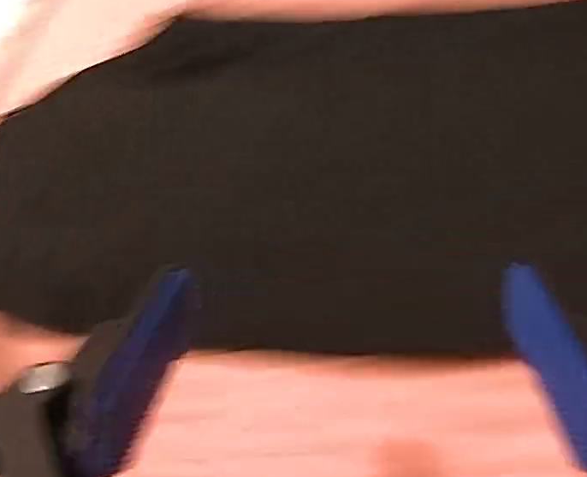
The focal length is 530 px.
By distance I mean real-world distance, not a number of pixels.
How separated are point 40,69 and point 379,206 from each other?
48.1cm

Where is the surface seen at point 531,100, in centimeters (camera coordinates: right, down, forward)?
(11.9, -6.6, 24.1)

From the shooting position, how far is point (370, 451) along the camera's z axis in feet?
0.778

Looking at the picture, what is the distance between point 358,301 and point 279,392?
0.067 meters

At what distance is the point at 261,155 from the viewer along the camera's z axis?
0.313 meters

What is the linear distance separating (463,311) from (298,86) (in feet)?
0.577

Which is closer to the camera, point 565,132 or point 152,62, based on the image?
point 565,132

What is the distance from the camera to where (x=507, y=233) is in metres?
0.226

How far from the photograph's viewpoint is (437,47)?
28.4cm

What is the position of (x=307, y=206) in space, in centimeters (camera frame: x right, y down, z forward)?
(0.7, -1.7, 28.3)

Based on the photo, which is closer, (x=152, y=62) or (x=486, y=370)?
(x=486, y=370)

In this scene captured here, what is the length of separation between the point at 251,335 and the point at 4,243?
0.257 metres

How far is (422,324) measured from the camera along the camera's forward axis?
0.234 meters

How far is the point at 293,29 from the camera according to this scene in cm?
34.6

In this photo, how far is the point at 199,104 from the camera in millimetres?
359

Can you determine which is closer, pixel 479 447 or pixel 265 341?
pixel 479 447

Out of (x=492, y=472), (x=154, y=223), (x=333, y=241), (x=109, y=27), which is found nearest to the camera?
(x=492, y=472)

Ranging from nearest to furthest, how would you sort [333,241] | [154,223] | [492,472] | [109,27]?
1. [492,472]
2. [333,241]
3. [154,223]
4. [109,27]

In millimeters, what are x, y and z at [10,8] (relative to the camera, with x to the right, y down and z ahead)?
(-446, -323, 678)

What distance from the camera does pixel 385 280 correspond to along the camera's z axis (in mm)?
249

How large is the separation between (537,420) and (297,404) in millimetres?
118

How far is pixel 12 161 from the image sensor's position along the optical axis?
452mm

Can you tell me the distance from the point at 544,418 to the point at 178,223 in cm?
23.2
